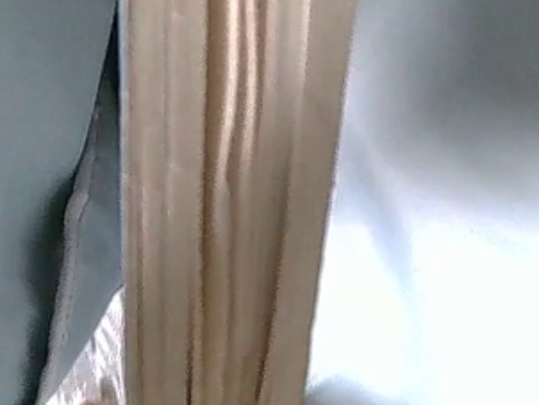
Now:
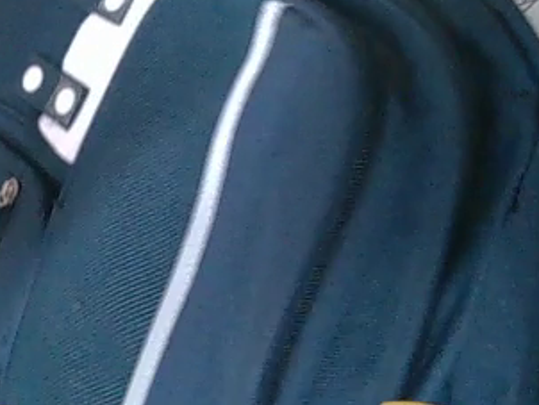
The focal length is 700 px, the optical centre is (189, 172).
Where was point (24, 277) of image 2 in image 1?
hidden
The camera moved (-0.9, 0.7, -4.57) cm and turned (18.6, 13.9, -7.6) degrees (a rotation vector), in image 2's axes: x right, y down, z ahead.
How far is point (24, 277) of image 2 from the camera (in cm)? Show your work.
Match in image 1: hidden, so can't triangulate
Depth by eye ≈ 36.8 cm
